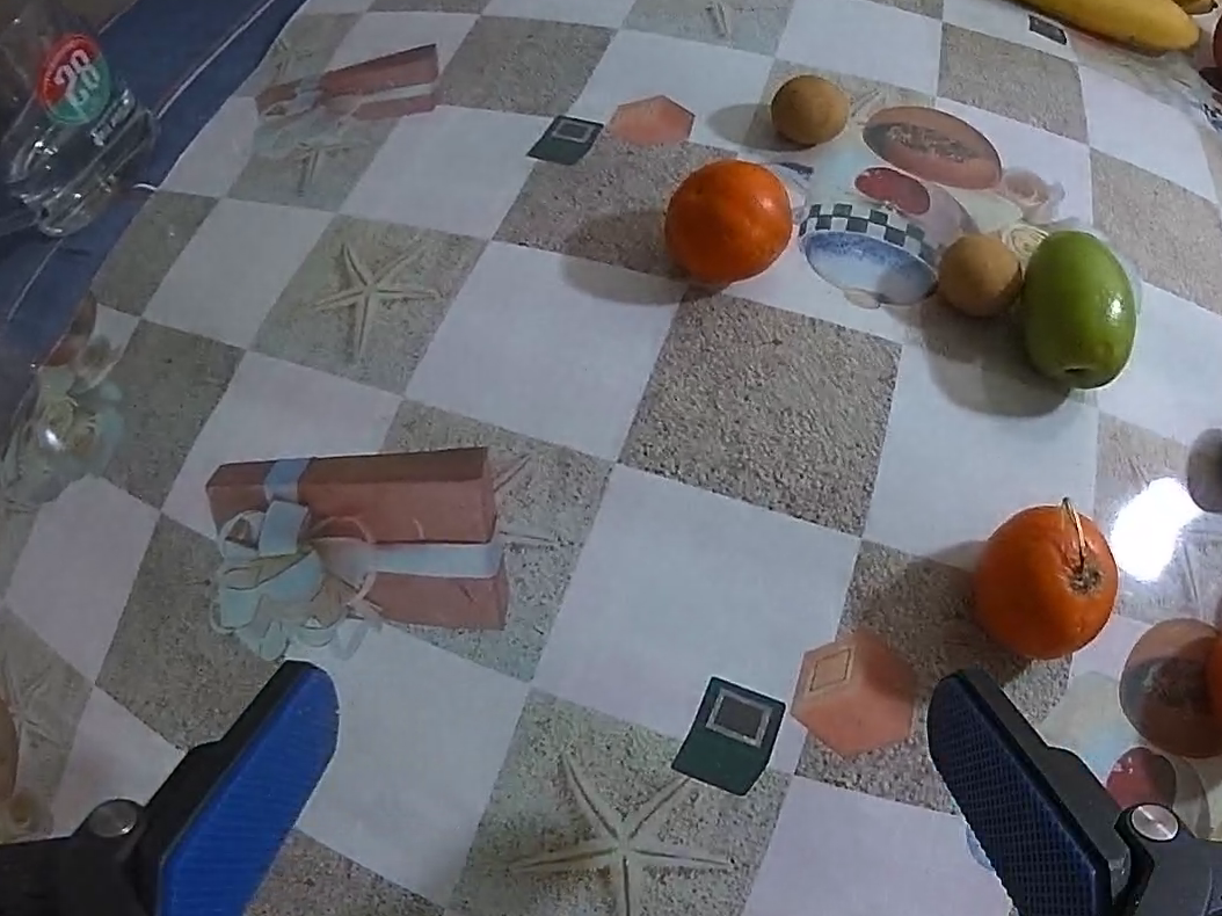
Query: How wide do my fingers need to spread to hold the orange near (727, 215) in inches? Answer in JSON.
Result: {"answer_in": 1.4}
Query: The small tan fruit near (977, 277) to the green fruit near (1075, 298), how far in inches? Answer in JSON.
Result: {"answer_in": 1.2}
